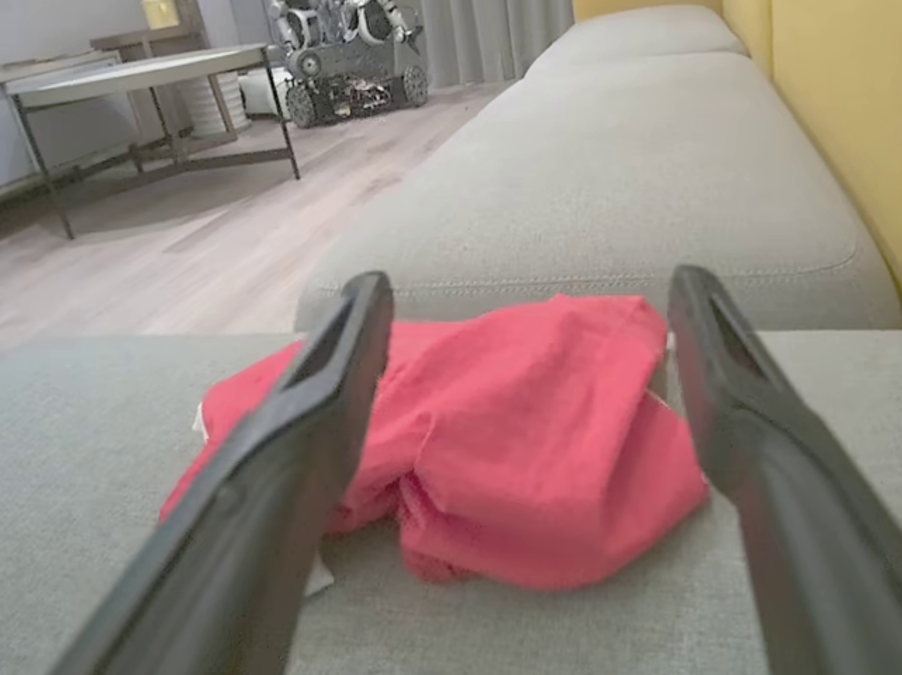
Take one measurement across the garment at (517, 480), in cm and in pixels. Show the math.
Real size ≈ 11.2 cm
Endpoints: (517, 305), (517, 584)
Size in the image = 584 - 305 = 279 px
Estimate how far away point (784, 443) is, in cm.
7.6
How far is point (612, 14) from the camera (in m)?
2.757
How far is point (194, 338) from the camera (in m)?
0.530
